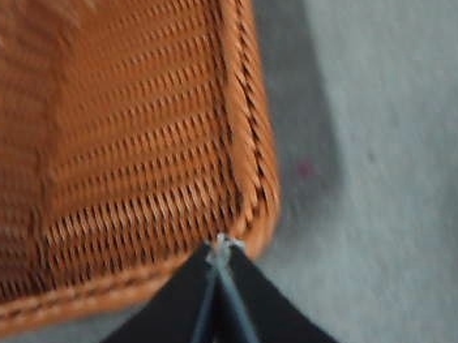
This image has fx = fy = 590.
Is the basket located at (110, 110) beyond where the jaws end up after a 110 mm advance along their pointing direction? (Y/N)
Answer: Y
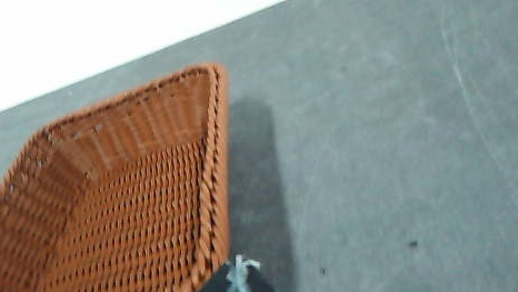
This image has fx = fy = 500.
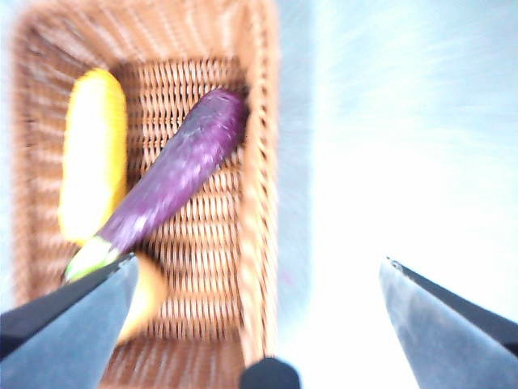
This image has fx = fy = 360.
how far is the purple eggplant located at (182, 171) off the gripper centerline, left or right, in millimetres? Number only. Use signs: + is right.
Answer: -56
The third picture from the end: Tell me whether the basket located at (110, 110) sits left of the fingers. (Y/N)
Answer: Y
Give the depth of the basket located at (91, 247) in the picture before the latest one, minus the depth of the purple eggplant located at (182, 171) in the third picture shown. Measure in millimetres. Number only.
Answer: 131
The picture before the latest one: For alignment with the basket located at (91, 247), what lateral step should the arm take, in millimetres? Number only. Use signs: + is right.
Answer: -115
